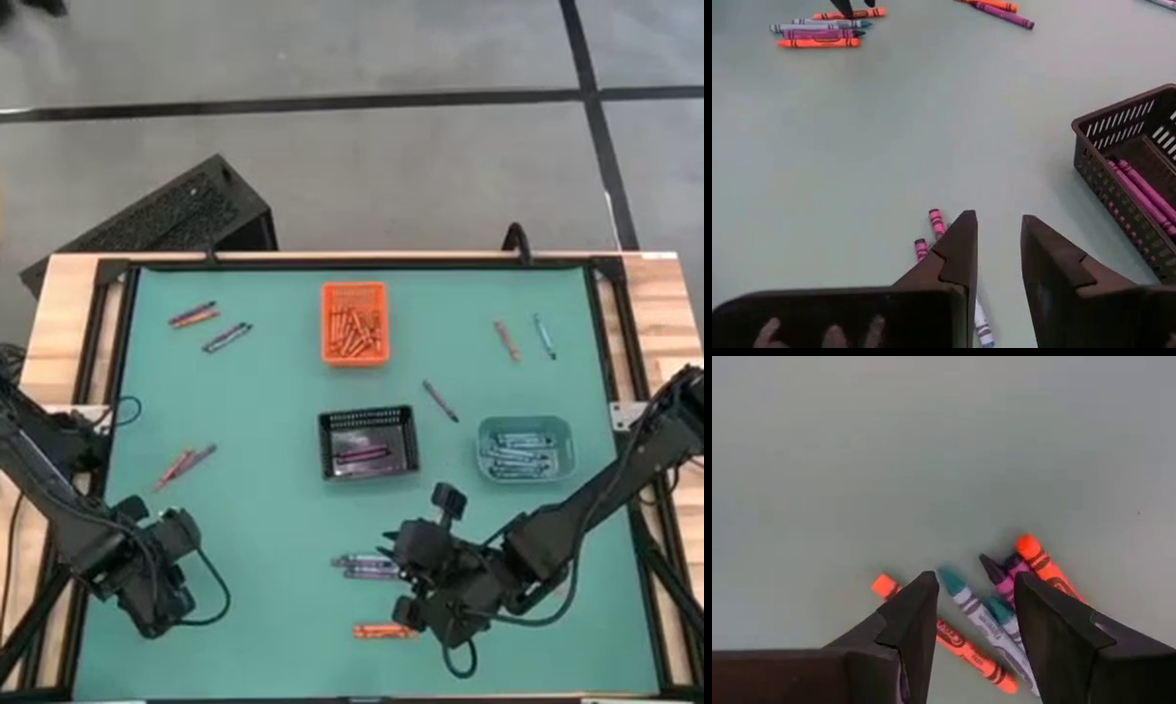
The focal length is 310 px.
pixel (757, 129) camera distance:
30.4 centimetres.
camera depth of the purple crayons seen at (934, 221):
24.2 centimetres.
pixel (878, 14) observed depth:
38.7 centimetres.
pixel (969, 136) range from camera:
29.2 centimetres.
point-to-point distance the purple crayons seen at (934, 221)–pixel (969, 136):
9.3 centimetres.
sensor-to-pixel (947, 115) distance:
30.7 centimetres.
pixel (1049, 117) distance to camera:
30.1 centimetres.
